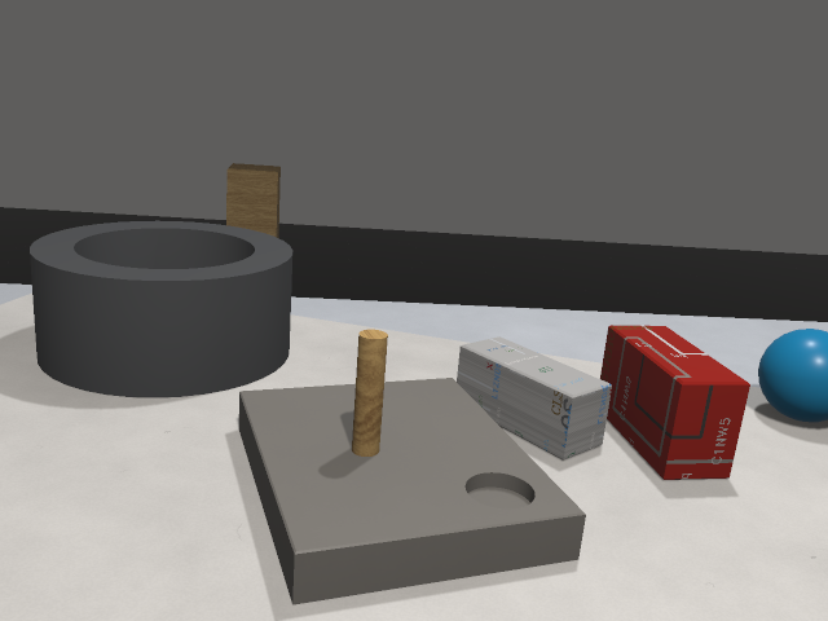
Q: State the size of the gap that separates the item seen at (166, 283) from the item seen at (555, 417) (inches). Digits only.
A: 3
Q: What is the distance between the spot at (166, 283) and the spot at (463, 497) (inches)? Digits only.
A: 6
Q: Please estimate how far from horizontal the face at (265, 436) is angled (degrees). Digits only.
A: 0
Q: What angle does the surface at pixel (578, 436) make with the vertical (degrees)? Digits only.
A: 0
